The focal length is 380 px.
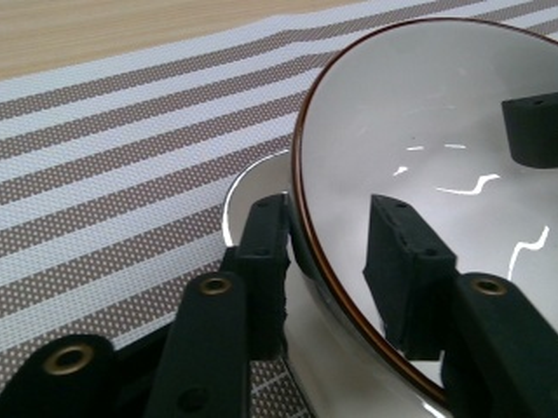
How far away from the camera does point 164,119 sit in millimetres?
180

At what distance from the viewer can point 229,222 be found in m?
0.126

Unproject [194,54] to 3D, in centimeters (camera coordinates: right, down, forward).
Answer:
(-4.5, -8.3, 20.5)

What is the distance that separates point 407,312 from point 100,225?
124 millimetres

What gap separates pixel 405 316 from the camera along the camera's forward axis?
0.230 ft

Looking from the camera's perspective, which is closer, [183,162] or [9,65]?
[183,162]

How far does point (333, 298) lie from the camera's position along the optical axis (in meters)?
0.070

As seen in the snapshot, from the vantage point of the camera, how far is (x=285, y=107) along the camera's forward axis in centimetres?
19.0

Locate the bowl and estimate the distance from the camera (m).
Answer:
(469, 131), 0.129 m

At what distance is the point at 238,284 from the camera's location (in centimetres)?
6.7

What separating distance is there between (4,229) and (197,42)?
5.21 inches

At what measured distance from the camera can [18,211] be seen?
15.1 cm

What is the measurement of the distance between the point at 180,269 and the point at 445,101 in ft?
0.363

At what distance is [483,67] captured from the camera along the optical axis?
112 mm

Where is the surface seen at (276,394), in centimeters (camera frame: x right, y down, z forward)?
(-0.1, 6.1, 12.3)

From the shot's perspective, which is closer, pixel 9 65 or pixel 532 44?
pixel 532 44

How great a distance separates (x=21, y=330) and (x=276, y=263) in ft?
0.350

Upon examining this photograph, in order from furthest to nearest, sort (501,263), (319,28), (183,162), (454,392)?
(319,28)
(183,162)
(501,263)
(454,392)
